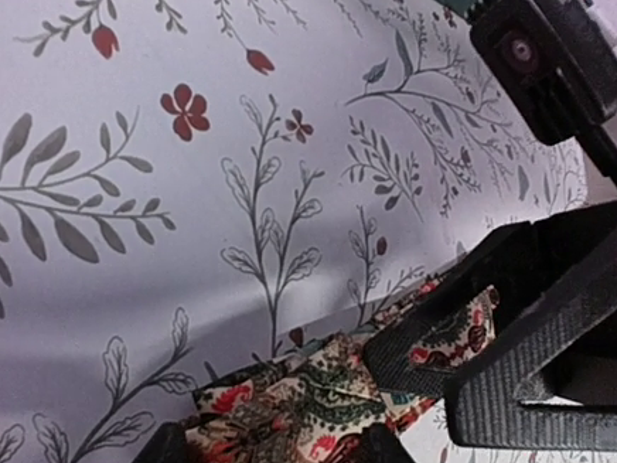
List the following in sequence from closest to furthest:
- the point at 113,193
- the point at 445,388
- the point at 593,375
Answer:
the point at 445,388 < the point at 113,193 < the point at 593,375

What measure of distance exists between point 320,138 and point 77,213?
0.309 ft

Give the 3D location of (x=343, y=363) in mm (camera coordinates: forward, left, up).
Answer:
(130, -10, -36)

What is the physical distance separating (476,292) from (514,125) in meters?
0.230

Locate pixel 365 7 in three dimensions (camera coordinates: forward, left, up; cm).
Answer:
(21.8, -2.9, 10.9)

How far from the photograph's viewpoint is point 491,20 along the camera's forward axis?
13.4 cm

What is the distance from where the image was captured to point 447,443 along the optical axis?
0.193 metres

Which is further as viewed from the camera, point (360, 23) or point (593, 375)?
point (360, 23)

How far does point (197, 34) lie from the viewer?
141mm

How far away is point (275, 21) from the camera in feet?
0.554

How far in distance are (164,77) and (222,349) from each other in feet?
0.257

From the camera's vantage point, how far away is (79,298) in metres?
0.102

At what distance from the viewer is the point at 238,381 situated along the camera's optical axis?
0.121 metres

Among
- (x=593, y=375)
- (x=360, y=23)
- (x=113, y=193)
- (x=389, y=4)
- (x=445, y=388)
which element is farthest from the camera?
(x=389, y=4)

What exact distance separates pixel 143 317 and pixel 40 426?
37 millimetres

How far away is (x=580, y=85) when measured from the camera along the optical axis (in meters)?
0.122

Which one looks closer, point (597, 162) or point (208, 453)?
point (208, 453)

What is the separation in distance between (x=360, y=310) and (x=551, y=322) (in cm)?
8.6

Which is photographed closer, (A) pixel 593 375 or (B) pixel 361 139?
(A) pixel 593 375

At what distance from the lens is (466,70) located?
0.290 metres

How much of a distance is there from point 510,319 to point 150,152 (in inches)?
5.17

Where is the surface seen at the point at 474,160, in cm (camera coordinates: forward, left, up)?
(26.5, -9.6, 4.0)

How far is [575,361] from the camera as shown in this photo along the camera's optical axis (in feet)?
0.477
